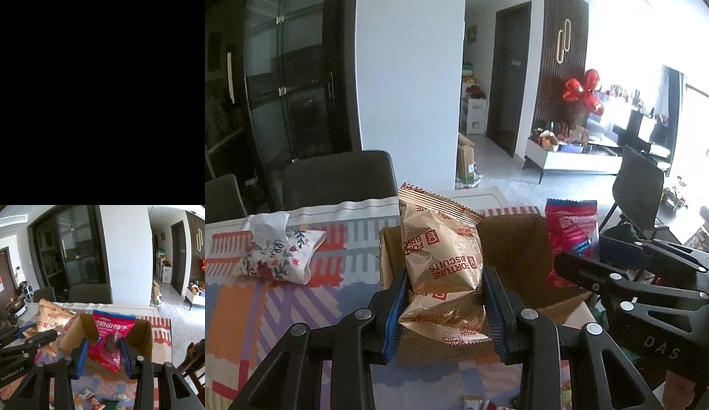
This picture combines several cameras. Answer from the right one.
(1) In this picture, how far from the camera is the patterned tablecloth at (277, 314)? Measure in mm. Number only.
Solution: 272
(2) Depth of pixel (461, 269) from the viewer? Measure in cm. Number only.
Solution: 9.5
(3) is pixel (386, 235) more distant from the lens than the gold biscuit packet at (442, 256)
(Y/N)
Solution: Y.
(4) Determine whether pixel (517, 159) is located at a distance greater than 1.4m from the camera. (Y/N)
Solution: Y.
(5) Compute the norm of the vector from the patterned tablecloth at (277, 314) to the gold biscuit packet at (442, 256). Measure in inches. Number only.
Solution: 15.9
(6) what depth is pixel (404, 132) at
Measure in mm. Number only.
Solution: 1253
